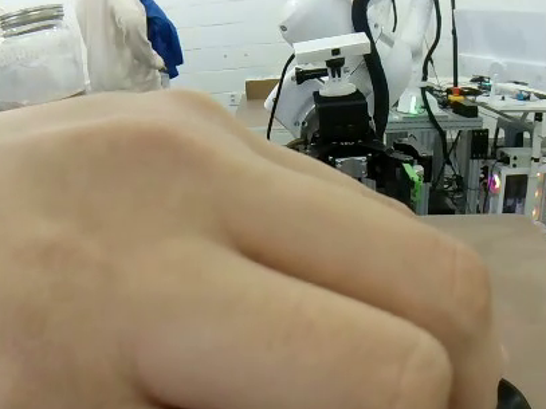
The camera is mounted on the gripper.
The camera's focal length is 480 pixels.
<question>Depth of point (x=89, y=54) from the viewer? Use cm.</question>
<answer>191.0 centimeters.</answer>
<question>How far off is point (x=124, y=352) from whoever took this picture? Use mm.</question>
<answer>65 millimeters.</answer>
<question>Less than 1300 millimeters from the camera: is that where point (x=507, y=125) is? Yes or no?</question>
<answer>No.</answer>
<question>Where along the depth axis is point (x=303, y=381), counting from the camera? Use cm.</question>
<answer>6.3 centimeters.</answer>
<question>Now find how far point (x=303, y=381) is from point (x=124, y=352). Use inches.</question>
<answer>1.0 inches.</answer>
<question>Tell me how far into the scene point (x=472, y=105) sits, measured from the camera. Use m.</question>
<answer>2.267 meters.</answer>
